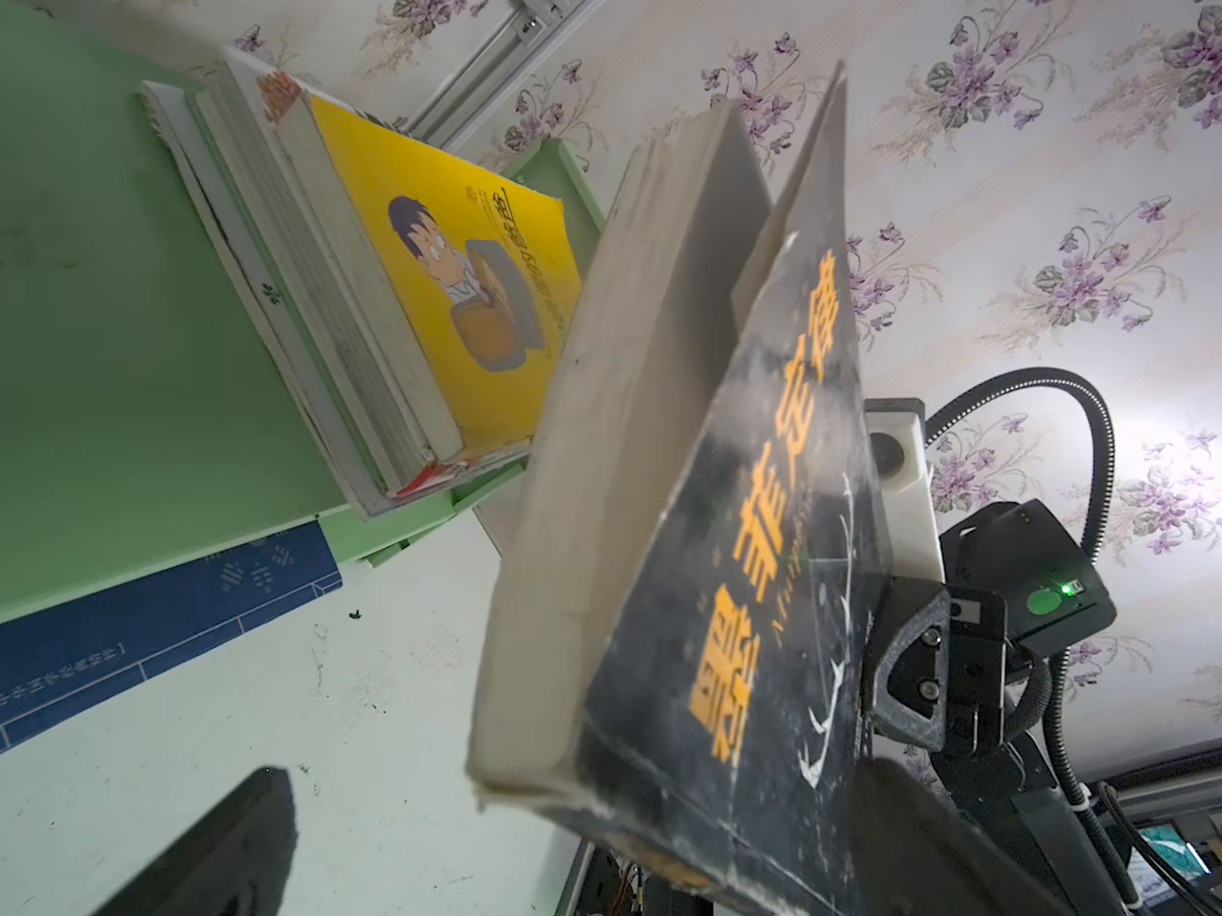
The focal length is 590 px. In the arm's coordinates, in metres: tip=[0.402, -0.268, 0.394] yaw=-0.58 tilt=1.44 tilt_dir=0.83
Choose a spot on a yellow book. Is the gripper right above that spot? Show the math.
Yellow book: pixel (466, 282)
Where the gripper would land: (580, 791)
Offset right in the picture ~ -0.022 m
Offset up in the picture ~ 0.221 m
Picture right, in the arm's axes = (cos(yaw), sin(yaw)) = (cos(-0.58), sin(-0.58)) = (0.836, -0.548)
Picture up, in the arm's axes = (-sin(yaw), cos(yaw)) = (0.548, 0.836)
Move = offset right * picture right + offset up * picture up = -0.022 * (0.836, -0.548) + 0.221 * (0.548, 0.836) = (0.103, 0.197) m
Target = tip + move = (0.402, -0.268) + (0.103, 0.197) = (0.505, -0.071) m
Length of the move = sqrt(0.103**2 + 0.197**2) = 0.222 m
Lined up (within 0.02 m)? 0.222 >= 0.02, so no
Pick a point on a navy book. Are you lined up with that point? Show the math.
Navy book: pixel (109, 638)
Where the gripper would land: (580, 791)
Offset right in the picture ~ -0.040 m
Offset up in the picture ~ 0.112 m
Picture right, in the arm's axes = (cos(yaw), sin(yaw)) = (cos(-0.58), sin(-0.58)) = (0.836, -0.548)
Picture up, in the arm's axes = (-sin(yaw), cos(yaw)) = (0.548, 0.836)
Move = offset right * picture right + offset up * picture up = -0.040 * (0.836, -0.548) + 0.112 * (0.548, 0.836) = (0.028, 0.116) m
Target = tip + move = (0.402, -0.268) + (0.028, 0.116) = (0.430, -0.152) m
Length of the move = sqrt(0.028**2 + 0.116**2) = 0.119 m
Lined up (within 0.02 m)? 0.119 >= 0.02, so no
